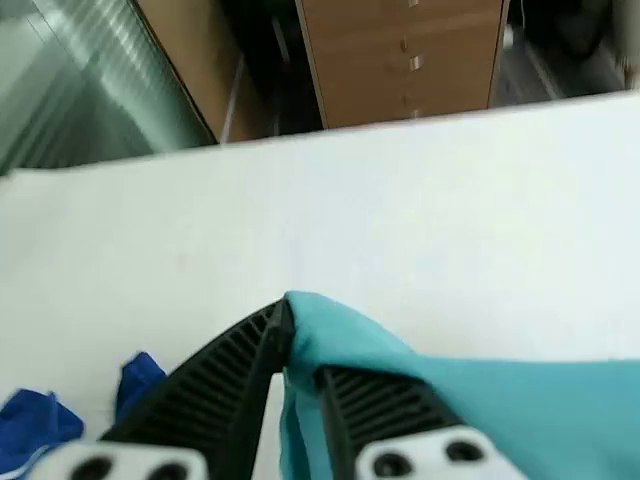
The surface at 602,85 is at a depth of 153.2 cm.
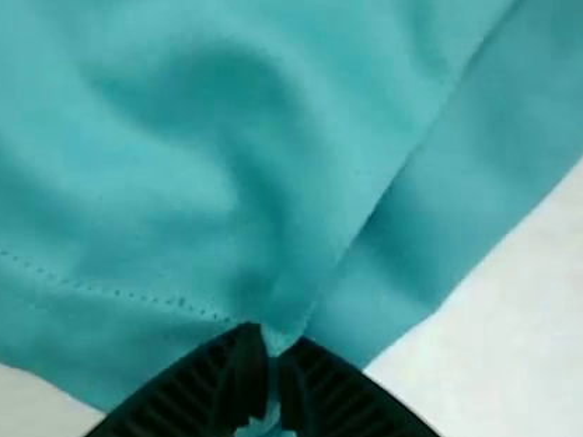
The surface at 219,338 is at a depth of 12.3 cm.
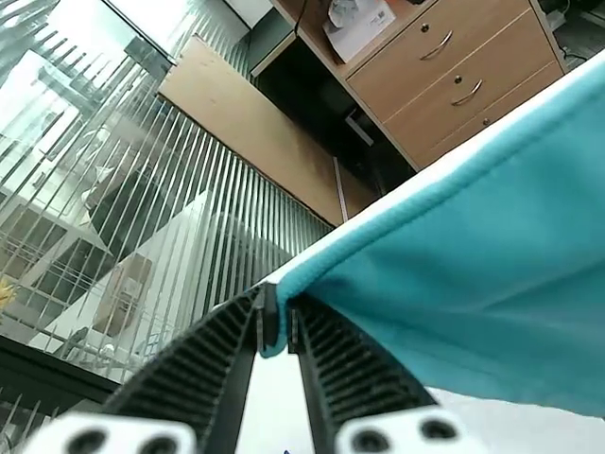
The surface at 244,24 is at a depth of 230.4 cm.
